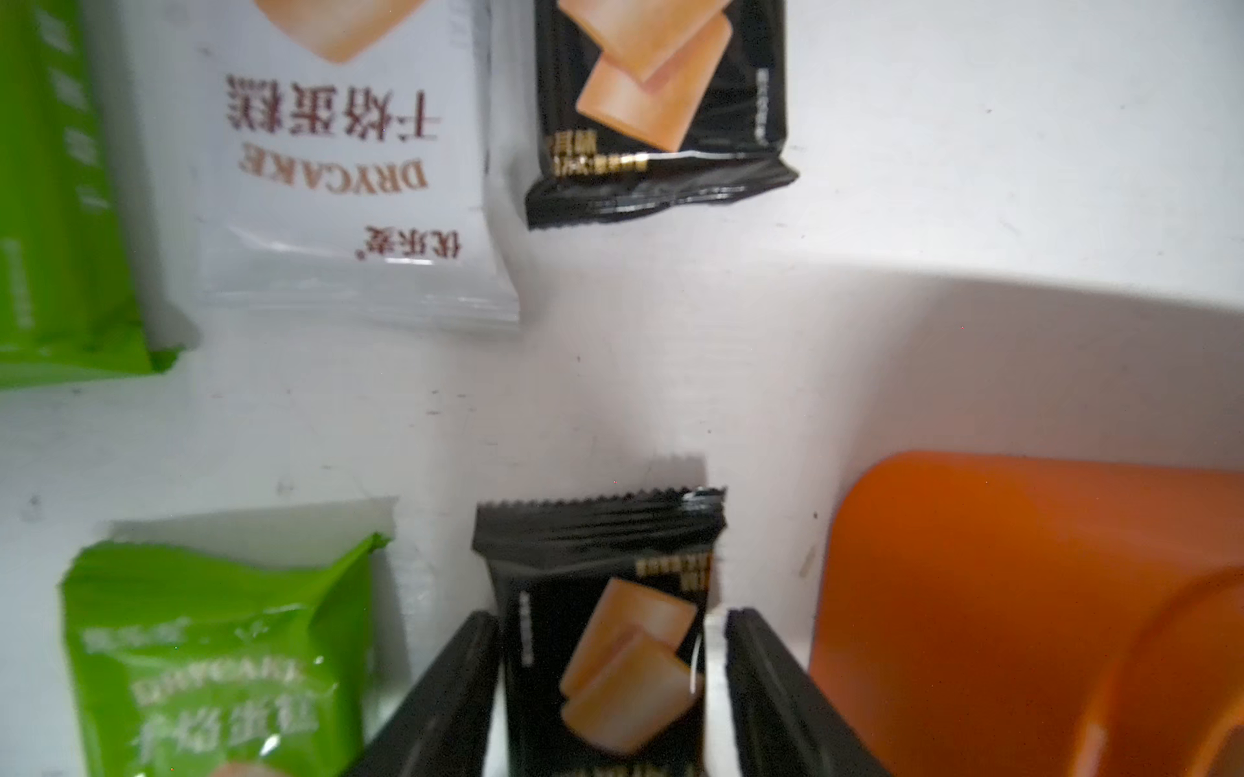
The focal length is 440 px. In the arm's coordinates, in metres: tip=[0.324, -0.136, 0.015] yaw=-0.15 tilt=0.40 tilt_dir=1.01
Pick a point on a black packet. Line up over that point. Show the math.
Black packet: pixel (599, 640)
Going straight down, the gripper lands at: (616, 627)
Gap right in the picture ≈ -0.005 m
Gap up in the picture ≈ 0.004 m
Picture right, in the arm's axes = (cos(yaw), sin(yaw)) = (cos(-0.15), sin(-0.15)) = (0.989, -0.149)
Picture up, in the arm's axes = (-sin(yaw), cos(yaw)) = (0.149, 0.989)
Move = gap right × picture right + gap up × picture up = -0.005 × (0.989, -0.149) + 0.004 × (0.149, 0.989) = (-0.004, 0.005) m
New position = tip + move = (0.324, -0.136) + (-0.004, 0.005) = (0.320, -0.131) m
Distance to move = √((-0.004)² + 0.005²) = 0.006 m
Lined up already (within 0.02 m)? 0.006 < 0.02, so yes
